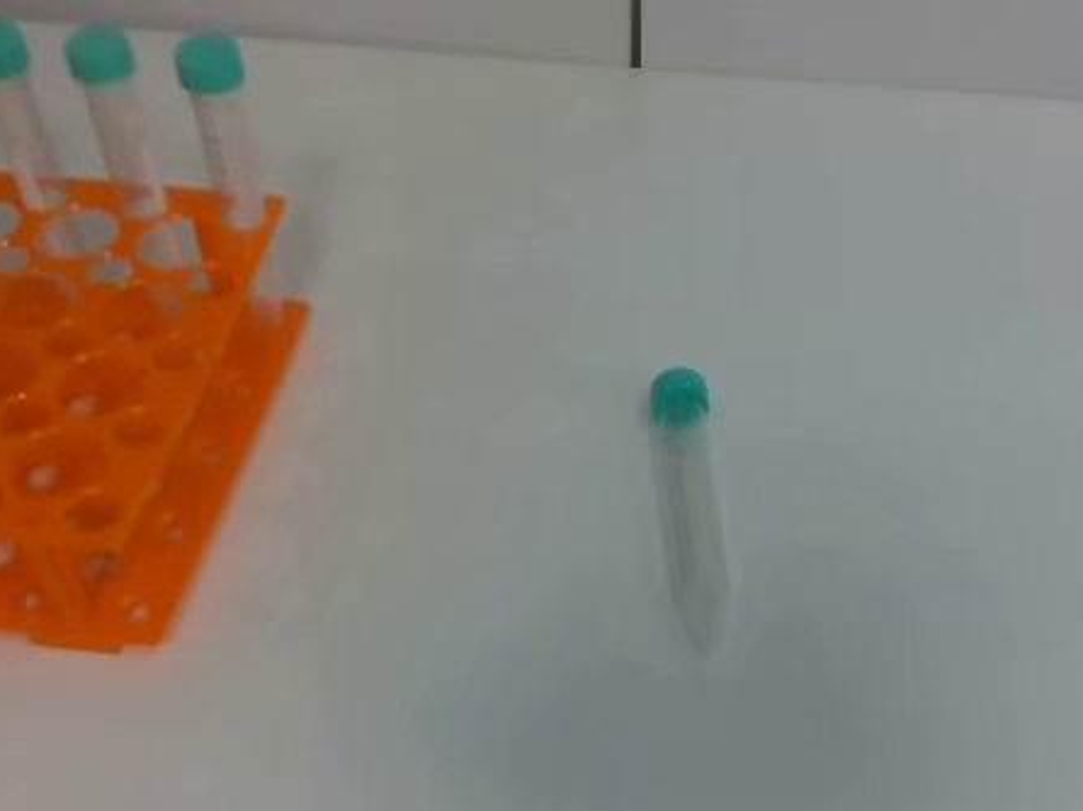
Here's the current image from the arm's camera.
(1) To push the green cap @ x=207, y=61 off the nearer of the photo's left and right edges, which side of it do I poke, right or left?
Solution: right
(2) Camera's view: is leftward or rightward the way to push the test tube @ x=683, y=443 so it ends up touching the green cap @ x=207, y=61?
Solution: leftward
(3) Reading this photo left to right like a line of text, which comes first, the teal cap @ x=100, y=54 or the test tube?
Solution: the teal cap
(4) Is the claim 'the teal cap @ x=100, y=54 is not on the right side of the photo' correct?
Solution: yes
